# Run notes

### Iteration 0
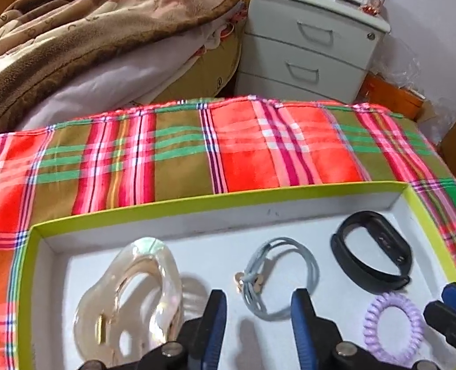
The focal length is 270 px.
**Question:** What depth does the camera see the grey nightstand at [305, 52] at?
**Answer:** roughly 721 mm

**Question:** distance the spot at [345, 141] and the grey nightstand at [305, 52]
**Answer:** roughly 593 mm

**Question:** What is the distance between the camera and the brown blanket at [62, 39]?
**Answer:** roughly 362 mm


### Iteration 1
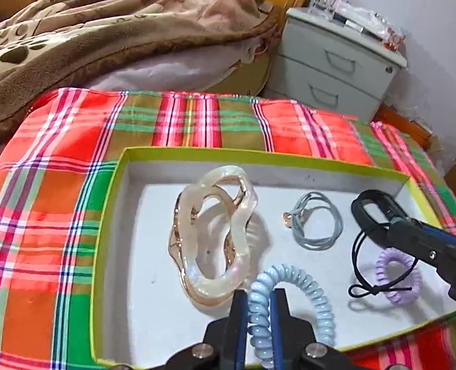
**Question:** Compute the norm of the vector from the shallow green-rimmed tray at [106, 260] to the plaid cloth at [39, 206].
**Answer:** roughly 92 mm

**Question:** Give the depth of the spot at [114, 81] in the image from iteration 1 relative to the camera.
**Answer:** roughly 403 mm

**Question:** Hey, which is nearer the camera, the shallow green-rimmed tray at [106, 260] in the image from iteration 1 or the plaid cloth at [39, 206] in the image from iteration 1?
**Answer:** the shallow green-rimmed tray

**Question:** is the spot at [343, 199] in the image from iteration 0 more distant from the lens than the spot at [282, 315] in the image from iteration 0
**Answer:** yes

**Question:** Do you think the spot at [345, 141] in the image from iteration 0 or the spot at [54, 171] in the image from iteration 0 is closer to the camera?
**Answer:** the spot at [54, 171] in the image from iteration 0

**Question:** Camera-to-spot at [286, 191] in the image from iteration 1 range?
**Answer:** roughly 235 mm

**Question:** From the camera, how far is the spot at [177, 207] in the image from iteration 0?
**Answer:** roughly 159 mm

